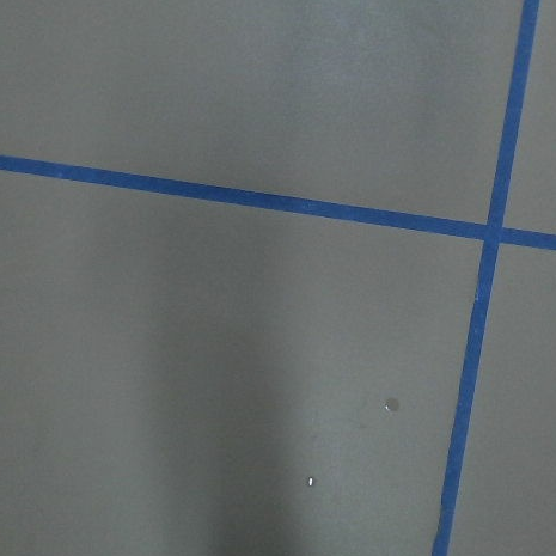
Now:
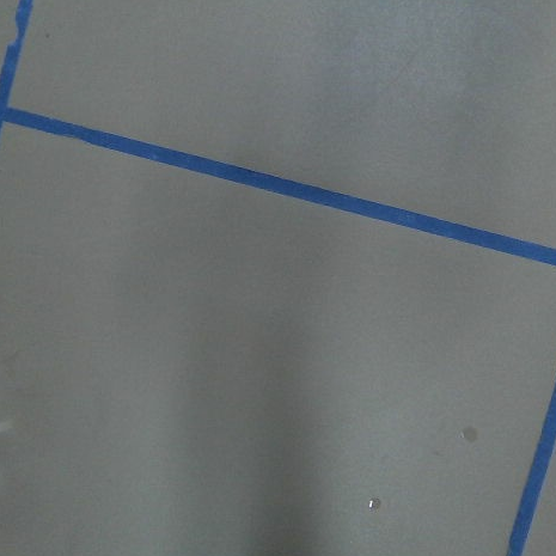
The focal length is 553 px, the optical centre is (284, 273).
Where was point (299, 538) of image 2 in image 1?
[243, 523]
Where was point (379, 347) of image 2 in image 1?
[297, 332]
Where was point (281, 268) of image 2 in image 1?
[195, 268]
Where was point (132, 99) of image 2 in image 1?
[32, 122]
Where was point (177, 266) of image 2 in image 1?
[95, 277]
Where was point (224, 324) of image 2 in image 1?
[147, 328]
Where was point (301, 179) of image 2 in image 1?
[204, 181]
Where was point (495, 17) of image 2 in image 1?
[369, 4]
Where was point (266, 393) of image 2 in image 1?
[195, 390]
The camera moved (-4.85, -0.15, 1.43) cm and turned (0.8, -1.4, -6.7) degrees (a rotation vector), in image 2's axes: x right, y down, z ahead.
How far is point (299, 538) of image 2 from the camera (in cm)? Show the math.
Match in image 1: (243, 523)
Lens distortion: small
Without the rotation = (243, 523) rotated by (-0.8, 1.4, 6.7) degrees = (227, 526)
Shift in x = 227 − 299 = -72 px
Pixels from centre = 227 − 284 = -57 px
Depth = (focal length × move right − pixels from centre × move ahead) / shift = (553 × (-4.85) − (-57) × 1.43) / (-72) = (-2682.05 − (-81.51)) / (-72) = -2600.54 / (-72) = 36.1 cm
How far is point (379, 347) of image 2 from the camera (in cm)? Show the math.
Match in image 1: (297, 332)
Lens distortion: small
Without the rotation = (297, 332) rotated by (-0.8, 1.4, 6.7) degrees = (303, 342)
Shift in x = 303 − 379 = -76 px
Pixels from centre = 303 − 284 = 19 px
Depth = (focal length × move right − pixels from centre × move ahead) / shift = (553 × (-4.85) − 19 × 1.43) / (-76) = (-2682.05 − 27.17) / (-76) = -2709.22 / (-76) = 35.6 cm
